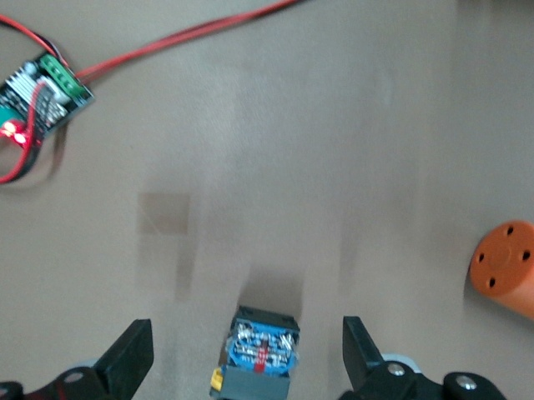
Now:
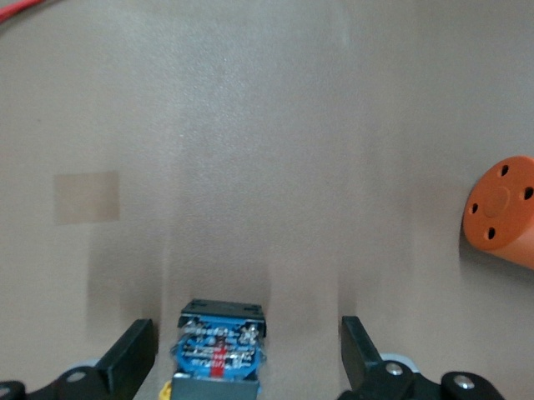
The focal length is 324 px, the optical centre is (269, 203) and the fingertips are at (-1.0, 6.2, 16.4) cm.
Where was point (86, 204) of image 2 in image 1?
[161, 219]
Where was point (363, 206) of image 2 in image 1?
[386, 243]
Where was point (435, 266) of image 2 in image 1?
[442, 301]
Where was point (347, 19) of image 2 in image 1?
[390, 83]
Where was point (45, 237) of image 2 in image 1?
[127, 241]
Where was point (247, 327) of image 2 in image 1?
[285, 335]
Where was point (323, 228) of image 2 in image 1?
[351, 259]
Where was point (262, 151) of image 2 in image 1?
[307, 189]
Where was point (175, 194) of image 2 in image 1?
[233, 218]
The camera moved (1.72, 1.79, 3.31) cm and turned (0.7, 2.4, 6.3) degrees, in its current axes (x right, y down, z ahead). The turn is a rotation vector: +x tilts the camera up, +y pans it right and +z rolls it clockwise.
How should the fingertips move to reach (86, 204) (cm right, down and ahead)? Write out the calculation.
Same point in image 1: (161, 219)
Lens distortion: small
Without the rotation = (161, 219) rotated by (-0.7, -2.4, -6.3) degrees = (148, 236)
Disparity in x = 148 - 86 = 62 px
Pixels from centre = 148 - 269 = -121 px
Depth = (focal length * move right - pixels from centre * move ahead) / disparity = (324 * 1.72 - (-121) * 3.31) / 62 = (557.28 - (-400.51)) / 62 = 957.79 / 62 = 15.4 cm
Right of the camera = (x - centre x) * depth / focal length = (86 - 269) * 15.4 / 324 = -8.7 cm
Down from the camera = (y - centre y) * depth / focal length = (204 - 203) * 15.4 / 324 = 0.0 cm
From the fingertips = (right, down, depth) - fingertips = (-8.7, 0.0, 15.4) - (-1.0, 6.2, 16.4) = (-7.7, -6.2, -1.0) cm
If I closed now, would that point be between the fingertips? no
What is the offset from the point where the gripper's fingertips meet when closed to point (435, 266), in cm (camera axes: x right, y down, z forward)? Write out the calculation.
Same point in image 1: (442, 301)
Lens distortion: small
Without the rotation = (442, 301) rotated by (-0.7, -2.4, -6.3) degrees = (435, 285)
Disparity in y = 285 - 266 = 19 px
Pixels from centre = 285 - 203 = 82 px
Depth = (focal length * move down - pixels from centre * move ahead) / disparity = (324 * 1.79 - 82 * 3.31) / 19 = (579.96 - 271.42) / 19 = 308.54 / 19 = 16.2 cm
Right of the camera = (x - centre x) * depth / focal length = (435 - 269) * 16.2 / 324 = 8.3 cm
Down from the camera = (y - centre y) * depth / focal length = (266 - 203) * 16.2 / 324 = 3.1 cm
From the fingertips = (right, down, depth) - fingertips = (8.3, 3.1, 16.2) - (-1.0, 6.2, 16.4) = (9.3, -3.1, -0.2) cm
If I closed now, would that point be between the fingertips? no
